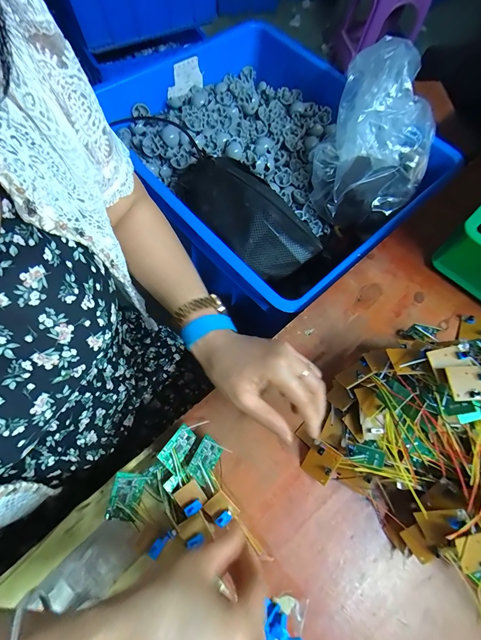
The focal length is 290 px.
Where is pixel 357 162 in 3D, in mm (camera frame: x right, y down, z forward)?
(217, -292, 544)

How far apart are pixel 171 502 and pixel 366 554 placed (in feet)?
0.691

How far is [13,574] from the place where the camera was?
10.49 inches

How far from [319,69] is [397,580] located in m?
0.975

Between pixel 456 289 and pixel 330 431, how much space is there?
1.022 ft

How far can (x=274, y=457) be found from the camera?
336 mm

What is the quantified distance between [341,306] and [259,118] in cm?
54.4

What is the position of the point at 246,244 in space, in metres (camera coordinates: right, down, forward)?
(0.009, -0.126, 0.489)

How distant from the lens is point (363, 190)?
0.534 m

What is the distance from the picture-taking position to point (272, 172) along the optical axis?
0.629m

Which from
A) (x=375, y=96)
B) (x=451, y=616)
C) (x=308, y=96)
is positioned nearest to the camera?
(x=451, y=616)

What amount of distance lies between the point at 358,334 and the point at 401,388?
12.2 cm

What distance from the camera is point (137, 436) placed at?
0.406 m

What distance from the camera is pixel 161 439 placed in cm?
33.4

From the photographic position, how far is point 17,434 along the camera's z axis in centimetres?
20.5

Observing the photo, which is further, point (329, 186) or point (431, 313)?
point (329, 186)

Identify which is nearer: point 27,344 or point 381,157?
point 27,344

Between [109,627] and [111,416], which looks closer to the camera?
[109,627]

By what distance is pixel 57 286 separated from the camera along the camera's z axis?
8.31 inches

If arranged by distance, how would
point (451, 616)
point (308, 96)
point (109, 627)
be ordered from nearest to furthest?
point (109, 627), point (451, 616), point (308, 96)

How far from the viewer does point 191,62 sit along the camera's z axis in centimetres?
69.9

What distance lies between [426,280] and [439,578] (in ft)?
1.216

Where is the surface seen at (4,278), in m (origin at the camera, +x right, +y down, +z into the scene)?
(-0.151, -0.027, 0.188)
